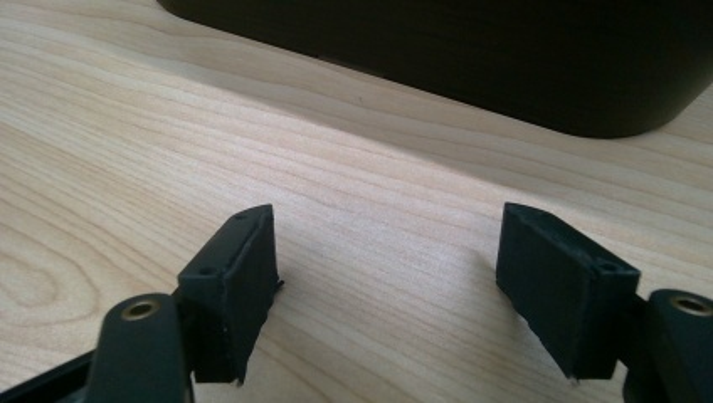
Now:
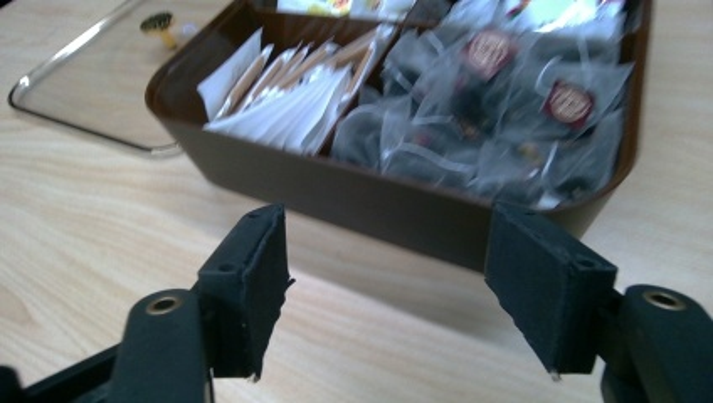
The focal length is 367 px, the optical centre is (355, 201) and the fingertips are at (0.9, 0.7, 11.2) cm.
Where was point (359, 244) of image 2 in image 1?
[390, 91]
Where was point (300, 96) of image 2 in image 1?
out of view
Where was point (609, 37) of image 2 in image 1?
out of view
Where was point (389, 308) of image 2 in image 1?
[440, 167]
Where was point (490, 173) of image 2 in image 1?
out of view
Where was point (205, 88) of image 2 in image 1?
out of view
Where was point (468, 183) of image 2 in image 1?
out of view
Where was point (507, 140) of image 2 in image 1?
out of view
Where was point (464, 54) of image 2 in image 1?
out of view
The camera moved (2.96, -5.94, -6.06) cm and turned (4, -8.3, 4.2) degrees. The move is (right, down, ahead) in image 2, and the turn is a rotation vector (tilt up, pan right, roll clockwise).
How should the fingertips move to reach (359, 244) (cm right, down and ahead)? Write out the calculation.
Match in image 1: (390, 91)
Lens distortion: small
With the camera's turn undone = (390, 91) rotated by (-4, 8.3, -4.2) degrees = (436, 112)
Disparity in y = 112 - 244 = -132 px
Pixels from centre = 112 - 201 = -89 px
Depth = (focal length * move down - pixels from centre * move ahead) / disparity = (367 * (-5.94) - (-89) * (-6.06)) / (-132) = (-2179.98 - 539.34) / (-132) = -2719.32 / (-132) = 20.6 cm
Right of the camera = (x - centre x) * depth / focal length = (359 - 355) * 20.6 / 367 = 0.2 cm
Down from the camera = (y - centre y) * depth / focal length = (244 - 201) * 20.6 / 367 = 2.4 cm
From the fingertips = (right, down, depth) - fingertips = (0.2, 2.4, 20.6) - (0.9, 0.7, 11.2) = (-0.7, 1.7, 9.4) cm
If I closed now, would that point be between the fingertips? no
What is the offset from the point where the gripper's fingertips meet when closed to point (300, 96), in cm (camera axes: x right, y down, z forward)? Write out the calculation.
Match in image 1: out of view, so can't triangulate
Depth by eye: about 20.3 cm
Right of the camera = (x - centre x) * depth / focal length = (300 - 355) * 20.3 / 367 = -3.0 cm
Down from the camera = (y - centre y) * depth / focal length = (96 - 201) * 20.3 / 367 = -5.8 cm
From the fingertips = (right, down, depth) - fingertips = (-3.0, -5.8, 20.3) - (0.9, 0.7, 11.2) = (-3.9, -6.5, 9.1) cm
If I closed now, would that point be between the fingertips? no
